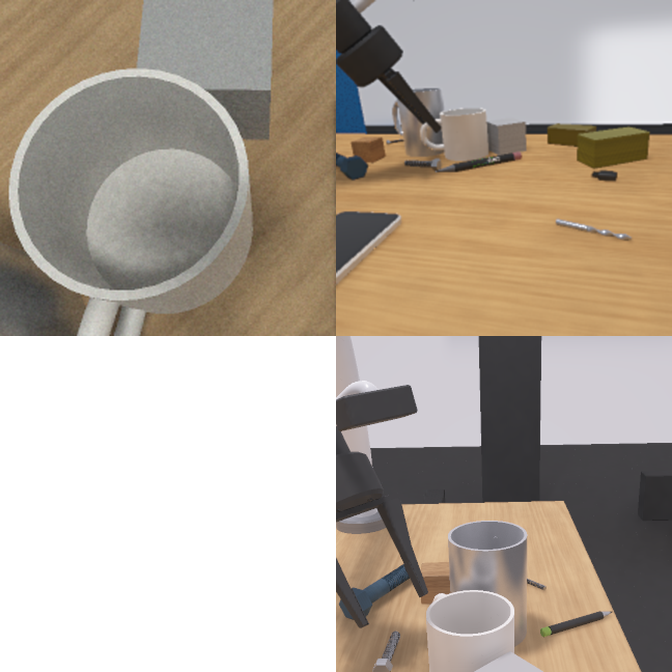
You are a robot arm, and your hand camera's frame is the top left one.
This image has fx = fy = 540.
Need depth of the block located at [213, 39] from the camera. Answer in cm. About 21.3 centimetres.
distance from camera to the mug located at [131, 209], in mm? About 248 millimetres.
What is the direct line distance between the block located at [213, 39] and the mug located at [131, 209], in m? About 0.085 metres.
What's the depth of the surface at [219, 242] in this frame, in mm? About 165 millimetres.
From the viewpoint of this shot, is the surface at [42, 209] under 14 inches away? Yes.
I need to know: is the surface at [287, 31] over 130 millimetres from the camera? Yes.
